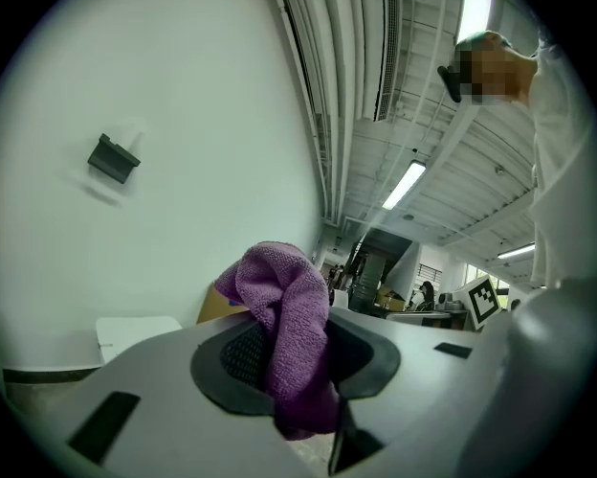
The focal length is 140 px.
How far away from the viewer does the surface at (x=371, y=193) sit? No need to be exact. 2.6 m
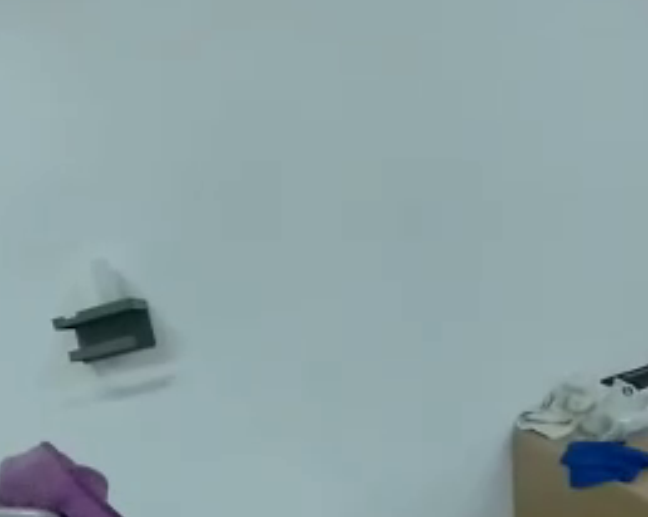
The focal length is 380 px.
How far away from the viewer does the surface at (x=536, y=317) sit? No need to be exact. 0.8 m
